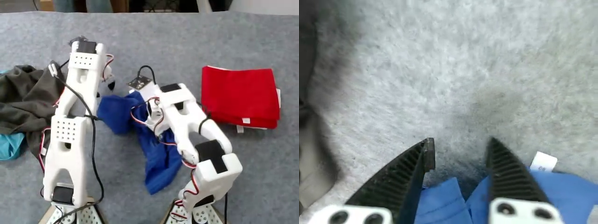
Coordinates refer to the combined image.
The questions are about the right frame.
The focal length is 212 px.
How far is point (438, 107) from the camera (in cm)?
13.4
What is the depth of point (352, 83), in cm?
12.8
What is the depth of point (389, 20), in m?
0.112
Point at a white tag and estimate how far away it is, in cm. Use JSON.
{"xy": [543, 162], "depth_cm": 15.2}
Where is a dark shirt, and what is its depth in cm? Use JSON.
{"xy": [306, 153], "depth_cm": 15.1}
